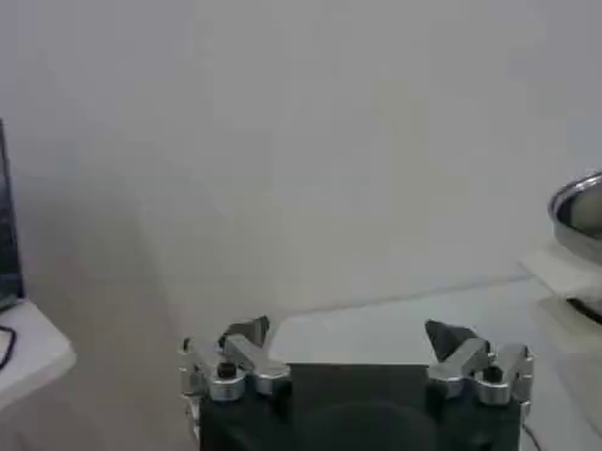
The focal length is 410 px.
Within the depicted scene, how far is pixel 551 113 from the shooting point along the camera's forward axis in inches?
23.09

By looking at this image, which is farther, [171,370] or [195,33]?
[171,370]

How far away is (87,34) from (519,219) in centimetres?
78.6

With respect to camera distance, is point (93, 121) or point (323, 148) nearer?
point (323, 148)

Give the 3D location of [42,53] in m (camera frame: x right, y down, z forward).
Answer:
(-0.449, -0.300, 0.733)

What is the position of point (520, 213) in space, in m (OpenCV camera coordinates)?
(0.361, -0.019, 0.640)

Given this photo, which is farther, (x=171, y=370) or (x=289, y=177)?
(x=171, y=370)

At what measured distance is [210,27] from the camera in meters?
0.653

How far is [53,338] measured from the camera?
44.8 cm

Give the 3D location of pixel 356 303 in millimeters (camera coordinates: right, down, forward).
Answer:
(105, 146, 755)

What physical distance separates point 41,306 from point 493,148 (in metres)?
0.970

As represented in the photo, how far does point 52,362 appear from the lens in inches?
15.64

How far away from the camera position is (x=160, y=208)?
2.556 ft

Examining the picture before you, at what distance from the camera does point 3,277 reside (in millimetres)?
636

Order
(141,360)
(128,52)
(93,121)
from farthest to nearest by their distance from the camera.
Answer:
(141,360), (93,121), (128,52)

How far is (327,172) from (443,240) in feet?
0.757

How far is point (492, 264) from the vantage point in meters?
0.675

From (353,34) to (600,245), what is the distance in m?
0.465

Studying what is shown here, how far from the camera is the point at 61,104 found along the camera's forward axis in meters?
0.755

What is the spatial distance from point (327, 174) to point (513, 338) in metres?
0.378

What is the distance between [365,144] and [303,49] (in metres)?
0.177

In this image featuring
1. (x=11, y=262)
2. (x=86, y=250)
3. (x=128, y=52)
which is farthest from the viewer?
(x=86, y=250)

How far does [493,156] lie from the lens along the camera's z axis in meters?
0.621
